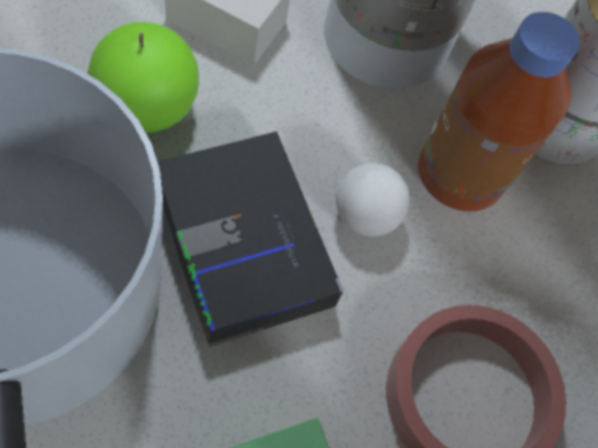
| the spot at pixel 550,169 z distance from camera | 51.4 centimetres. |
| the bottle at 500,114 observed depth | 40.6 centimetres. |
| depth to the block at 227,0 | 49.1 centimetres. |
| distance from camera to the box at 245,238 | 43.5 centimetres. |
| true distance the spot at pixel 247,53 to the bottle at 500,114 | 18.1 centimetres. |
| the spot at pixel 533,136 depth (from camera) | 41.5 centimetres. |
